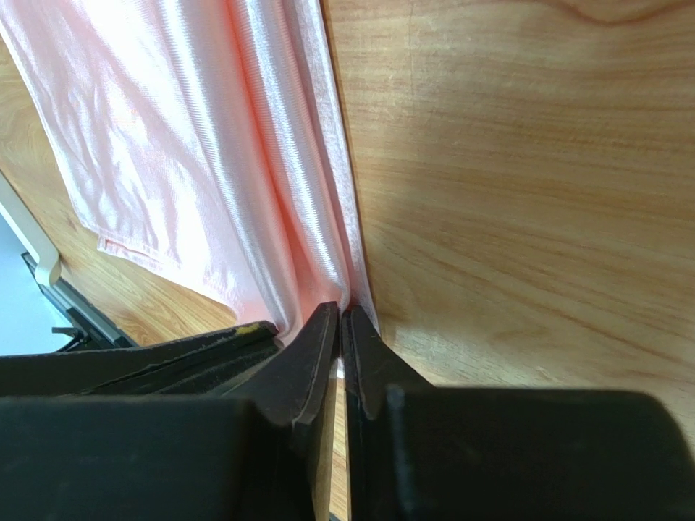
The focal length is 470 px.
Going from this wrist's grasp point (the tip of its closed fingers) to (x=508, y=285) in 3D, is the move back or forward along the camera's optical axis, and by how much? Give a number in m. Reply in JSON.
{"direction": "back", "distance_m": 0.042}

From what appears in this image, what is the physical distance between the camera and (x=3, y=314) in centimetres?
75.2

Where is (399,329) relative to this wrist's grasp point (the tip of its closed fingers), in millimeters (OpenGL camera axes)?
(19, -4, 7)

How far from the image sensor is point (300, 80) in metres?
0.124

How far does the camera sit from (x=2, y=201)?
1.667 ft

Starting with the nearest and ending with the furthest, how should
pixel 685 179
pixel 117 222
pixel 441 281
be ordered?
pixel 685 179, pixel 441 281, pixel 117 222

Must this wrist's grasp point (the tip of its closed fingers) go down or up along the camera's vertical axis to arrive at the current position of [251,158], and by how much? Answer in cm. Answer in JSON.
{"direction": "up", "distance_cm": 5.0}

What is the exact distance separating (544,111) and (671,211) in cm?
2.7

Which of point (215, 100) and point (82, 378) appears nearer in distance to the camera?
point (82, 378)

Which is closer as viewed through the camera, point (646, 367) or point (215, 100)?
point (646, 367)

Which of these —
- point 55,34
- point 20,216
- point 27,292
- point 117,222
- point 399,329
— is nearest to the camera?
point 399,329

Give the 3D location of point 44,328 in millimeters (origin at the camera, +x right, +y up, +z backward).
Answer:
(-529, -118, -800)

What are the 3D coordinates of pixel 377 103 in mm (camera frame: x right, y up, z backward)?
(7, 37, -109)

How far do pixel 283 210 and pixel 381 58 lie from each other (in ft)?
0.215

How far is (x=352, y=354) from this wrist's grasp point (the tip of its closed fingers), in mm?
50

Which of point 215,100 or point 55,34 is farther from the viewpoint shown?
point 55,34

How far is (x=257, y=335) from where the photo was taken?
0.146 meters

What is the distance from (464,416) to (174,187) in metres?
0.201

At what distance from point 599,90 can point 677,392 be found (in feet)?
0.197

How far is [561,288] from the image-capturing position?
0.098 meters

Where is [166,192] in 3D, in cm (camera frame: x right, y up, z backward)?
(-8.5, 3.2, -21.8)

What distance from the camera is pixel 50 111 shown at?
28.3 centimetres

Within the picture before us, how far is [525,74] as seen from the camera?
83mm

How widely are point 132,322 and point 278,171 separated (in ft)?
1.039

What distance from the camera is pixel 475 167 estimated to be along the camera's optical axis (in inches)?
3.89

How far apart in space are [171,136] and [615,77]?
6.48 inches

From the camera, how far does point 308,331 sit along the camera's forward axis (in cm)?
11.6
